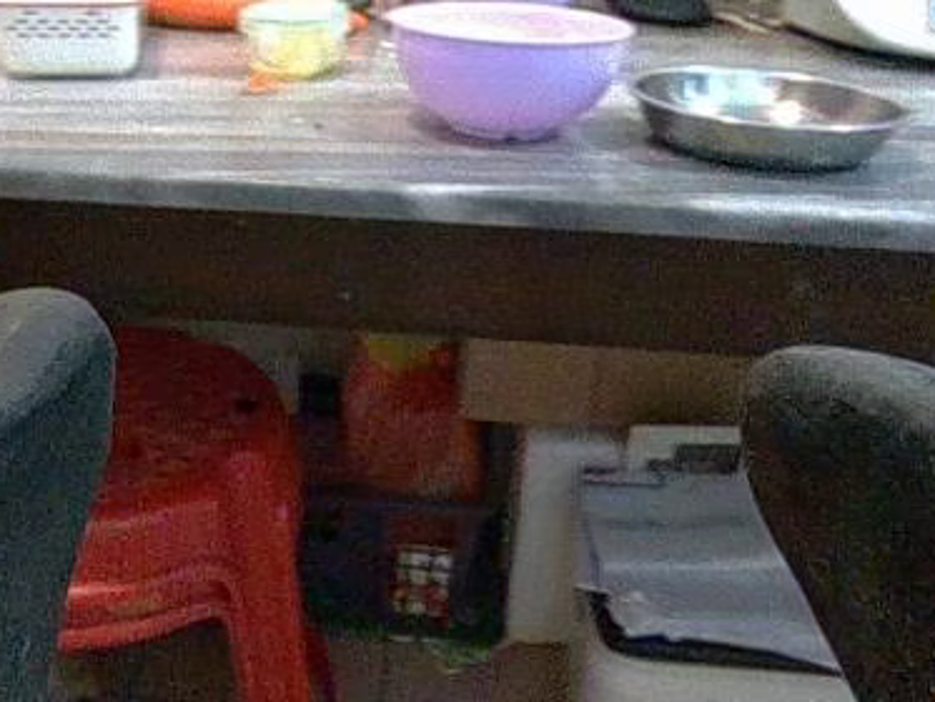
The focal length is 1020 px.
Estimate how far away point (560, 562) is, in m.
1.134
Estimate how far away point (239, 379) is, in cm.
83.5
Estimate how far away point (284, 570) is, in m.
0.774
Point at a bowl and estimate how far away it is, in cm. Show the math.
Pixel: (500, 68)
Edges: (402, 70), (615, 70)
Size in the image = 615 - 402 = 213 px
Real size ≈ 11.8 cm
Distance from the camera = focal length * real size / size in the image = 1020 * 11.8 / 213 = 56.5 cm
